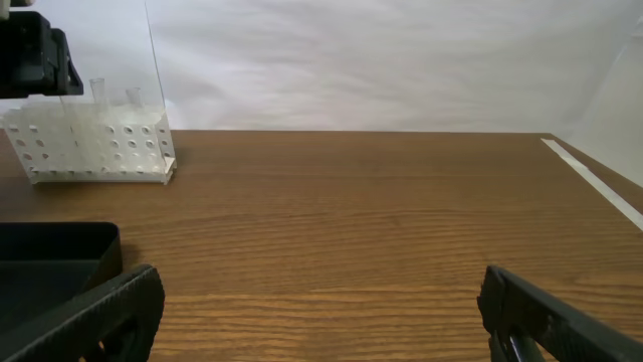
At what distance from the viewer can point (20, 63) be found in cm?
28.7

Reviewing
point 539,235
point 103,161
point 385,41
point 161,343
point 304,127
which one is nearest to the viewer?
point 161,343

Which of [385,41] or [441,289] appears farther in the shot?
[385,41]

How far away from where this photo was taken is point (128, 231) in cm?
36.7

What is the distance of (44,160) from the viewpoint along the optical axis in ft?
1.41

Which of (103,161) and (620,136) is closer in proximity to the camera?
(103,161)

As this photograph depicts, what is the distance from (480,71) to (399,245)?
0.43 metres

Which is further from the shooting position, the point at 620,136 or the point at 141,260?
the point at 620,136

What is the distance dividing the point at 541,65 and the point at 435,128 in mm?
225

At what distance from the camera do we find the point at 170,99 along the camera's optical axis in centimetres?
57.8

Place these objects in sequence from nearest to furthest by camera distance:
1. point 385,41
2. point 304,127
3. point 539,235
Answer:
point 539,235, point 385,41, point 304,127

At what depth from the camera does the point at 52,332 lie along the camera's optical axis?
0.06 metres

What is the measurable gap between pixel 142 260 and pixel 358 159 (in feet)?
1.14

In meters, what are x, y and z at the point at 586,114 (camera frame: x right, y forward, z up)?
(0.565, 0.695, 0.151)

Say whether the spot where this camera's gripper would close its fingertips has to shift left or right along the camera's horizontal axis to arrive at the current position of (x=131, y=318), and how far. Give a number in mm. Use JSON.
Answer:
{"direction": "left", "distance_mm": 49}

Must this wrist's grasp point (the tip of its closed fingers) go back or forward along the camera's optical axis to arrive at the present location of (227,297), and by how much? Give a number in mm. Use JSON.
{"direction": "forward", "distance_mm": 205}

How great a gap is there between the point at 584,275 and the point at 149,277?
43.0 centimetres

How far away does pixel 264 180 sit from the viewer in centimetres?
47.7

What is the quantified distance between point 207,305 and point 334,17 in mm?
471

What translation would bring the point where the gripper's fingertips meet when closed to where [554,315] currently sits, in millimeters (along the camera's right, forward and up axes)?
(48, -29, 1)

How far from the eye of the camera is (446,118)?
0.66 metres

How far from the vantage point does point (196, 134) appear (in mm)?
596

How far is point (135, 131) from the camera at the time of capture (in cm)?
42.2

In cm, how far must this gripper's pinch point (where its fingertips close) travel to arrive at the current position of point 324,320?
21.1

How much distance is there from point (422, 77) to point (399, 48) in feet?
0.24

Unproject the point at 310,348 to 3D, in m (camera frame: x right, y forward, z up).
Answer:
(-0.009, 0.265, -0.133)

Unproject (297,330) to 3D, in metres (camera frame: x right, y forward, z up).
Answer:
(-0.020, 0.279, -0.124)
